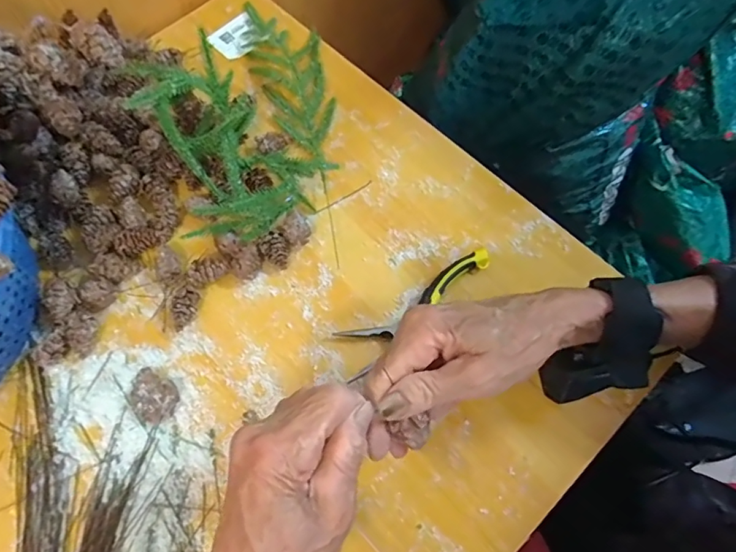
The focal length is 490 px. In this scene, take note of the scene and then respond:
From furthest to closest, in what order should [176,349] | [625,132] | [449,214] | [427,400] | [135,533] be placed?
[625,132] → [449,214] → [176,349] → [135,533] → [427,400]

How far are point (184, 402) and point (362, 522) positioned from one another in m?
0.16

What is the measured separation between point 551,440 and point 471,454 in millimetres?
62

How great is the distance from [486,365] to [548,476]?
15.7cm

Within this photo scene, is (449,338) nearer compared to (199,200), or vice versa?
(449,338)

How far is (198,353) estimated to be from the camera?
40.2 centimetres

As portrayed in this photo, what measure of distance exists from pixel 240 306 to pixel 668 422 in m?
0.76

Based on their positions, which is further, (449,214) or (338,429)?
(449,214)

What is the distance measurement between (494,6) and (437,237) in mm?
256

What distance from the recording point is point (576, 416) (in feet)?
1.25

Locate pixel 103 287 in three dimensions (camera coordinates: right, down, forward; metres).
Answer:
(-0.221, 0.010, 0.411)

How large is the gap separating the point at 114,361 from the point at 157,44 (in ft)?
1.11

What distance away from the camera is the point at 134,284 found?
426mm

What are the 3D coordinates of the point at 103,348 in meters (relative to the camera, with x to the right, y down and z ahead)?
(-0.219, 0.060, 0.407)

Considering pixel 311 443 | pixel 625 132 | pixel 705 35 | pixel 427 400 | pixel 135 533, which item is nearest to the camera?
pixel 311 443

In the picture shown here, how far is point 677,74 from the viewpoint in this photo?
682 millimetres

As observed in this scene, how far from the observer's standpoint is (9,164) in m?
0.44

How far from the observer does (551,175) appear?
67.1 cm

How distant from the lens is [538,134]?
62.1 cm

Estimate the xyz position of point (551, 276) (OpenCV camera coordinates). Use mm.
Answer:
(158, 0, 425)

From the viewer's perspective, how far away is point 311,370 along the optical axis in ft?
1.30

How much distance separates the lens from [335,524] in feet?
0.74

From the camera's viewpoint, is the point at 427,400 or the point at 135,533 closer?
the point at 427,400
